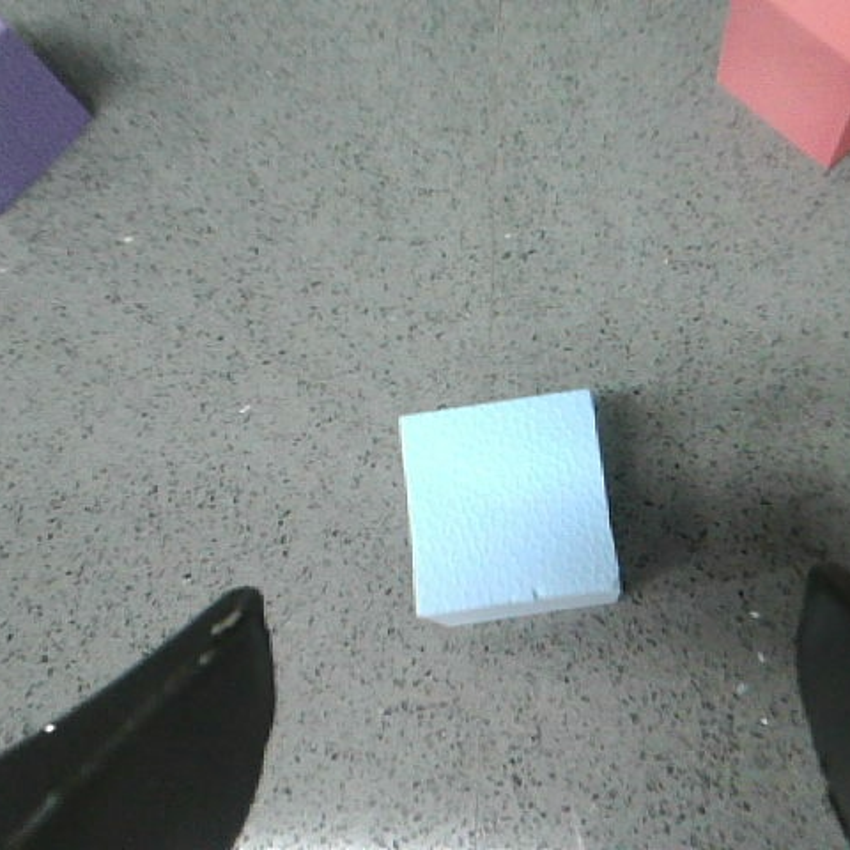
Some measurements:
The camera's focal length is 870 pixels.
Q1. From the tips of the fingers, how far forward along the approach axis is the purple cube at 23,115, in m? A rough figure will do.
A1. 0.28 m

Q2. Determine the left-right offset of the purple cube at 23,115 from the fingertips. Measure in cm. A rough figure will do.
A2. Left: 21 cm

